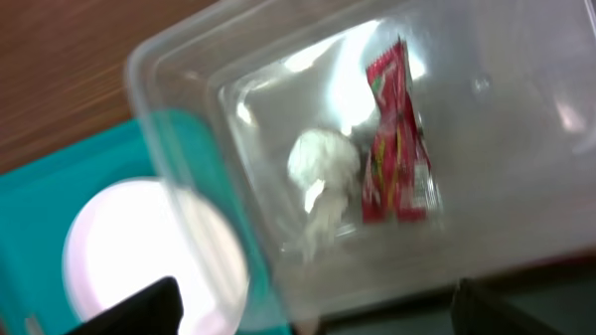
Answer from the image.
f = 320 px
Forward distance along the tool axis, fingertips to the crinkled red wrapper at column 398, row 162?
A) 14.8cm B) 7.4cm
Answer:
A
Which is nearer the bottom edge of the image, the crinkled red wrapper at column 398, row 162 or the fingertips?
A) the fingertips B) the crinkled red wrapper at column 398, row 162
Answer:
A
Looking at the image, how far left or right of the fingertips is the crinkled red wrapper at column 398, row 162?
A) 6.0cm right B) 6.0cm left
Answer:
A
